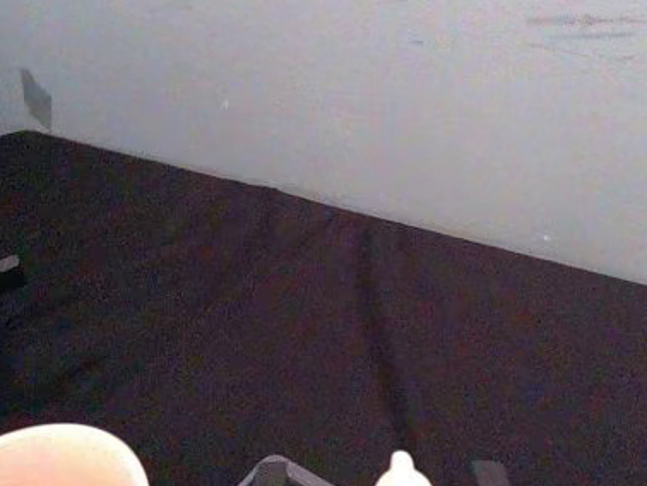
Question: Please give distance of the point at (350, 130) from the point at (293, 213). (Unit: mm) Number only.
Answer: 87

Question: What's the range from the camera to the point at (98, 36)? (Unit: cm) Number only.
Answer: 64.4

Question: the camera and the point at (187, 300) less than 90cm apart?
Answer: yes

